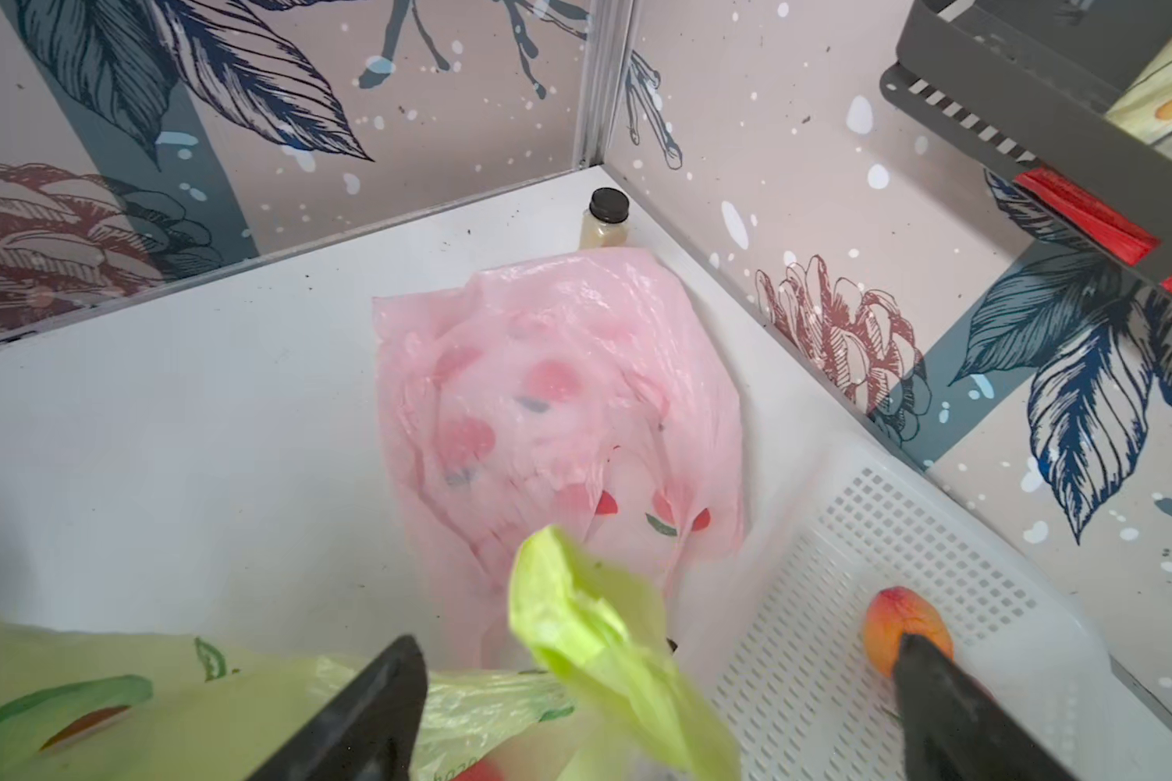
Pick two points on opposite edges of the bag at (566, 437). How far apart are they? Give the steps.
Real span ≈ 31.5 cm
Opposite edges: (397, 491), (733, 386)
Span in the image = √((733 − 397)² + (491 − 386)²) = 352 px
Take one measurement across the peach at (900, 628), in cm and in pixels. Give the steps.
Real span ≈ 6.2 cm
Opposite edges: (863, 641), (939, 616)
Span in the image = √((939 − 863)² + (641 − 616)²) = 80 px
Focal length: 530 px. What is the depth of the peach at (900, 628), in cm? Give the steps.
Distance = focal length × real span / span in the image = 530 × 6.2 / 80 = 41.1 cm
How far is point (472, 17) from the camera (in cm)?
58.6
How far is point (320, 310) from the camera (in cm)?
52.6
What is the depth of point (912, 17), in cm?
32.6
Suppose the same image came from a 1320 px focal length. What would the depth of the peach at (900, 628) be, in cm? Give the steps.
Distance = focal length × real span / span in the image = 1320 × 6.2 / 80 = 102.3 cm
